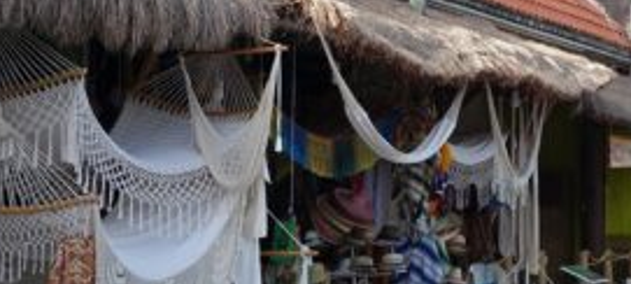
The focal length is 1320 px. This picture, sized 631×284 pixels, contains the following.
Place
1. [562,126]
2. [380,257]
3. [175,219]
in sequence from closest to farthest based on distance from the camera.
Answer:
[175,219], [380,257], [562,126]

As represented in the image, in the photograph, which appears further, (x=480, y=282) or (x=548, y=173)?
(x=548, y=173)

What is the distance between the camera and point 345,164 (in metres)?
12.4

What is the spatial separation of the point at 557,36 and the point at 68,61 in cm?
1118

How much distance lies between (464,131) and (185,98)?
16.0 feet

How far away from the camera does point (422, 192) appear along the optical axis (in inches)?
511

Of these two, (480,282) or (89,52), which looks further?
(480,282)

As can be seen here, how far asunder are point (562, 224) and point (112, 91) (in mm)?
10926

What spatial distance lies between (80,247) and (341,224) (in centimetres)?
418

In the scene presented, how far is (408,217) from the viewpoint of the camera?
12966mm

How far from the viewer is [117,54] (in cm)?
1051

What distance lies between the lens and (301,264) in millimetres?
10931

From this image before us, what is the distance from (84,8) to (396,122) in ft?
16.2

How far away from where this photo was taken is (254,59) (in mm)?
11418

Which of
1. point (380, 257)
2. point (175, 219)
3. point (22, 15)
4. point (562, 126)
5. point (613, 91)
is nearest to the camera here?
point (22, 15)

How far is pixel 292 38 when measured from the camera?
10.8m

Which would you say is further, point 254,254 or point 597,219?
point 597,219

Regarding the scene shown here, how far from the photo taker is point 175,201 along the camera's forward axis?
9649 millimetres

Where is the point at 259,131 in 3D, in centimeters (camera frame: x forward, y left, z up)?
(1002, 42, 8)

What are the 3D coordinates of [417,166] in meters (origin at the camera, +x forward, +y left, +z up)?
(12.96, -1.01, -0.24)

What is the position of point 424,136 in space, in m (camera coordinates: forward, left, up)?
(12.89, -1.07, 0.06)

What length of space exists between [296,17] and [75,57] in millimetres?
1698

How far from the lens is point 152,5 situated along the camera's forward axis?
8966 mm
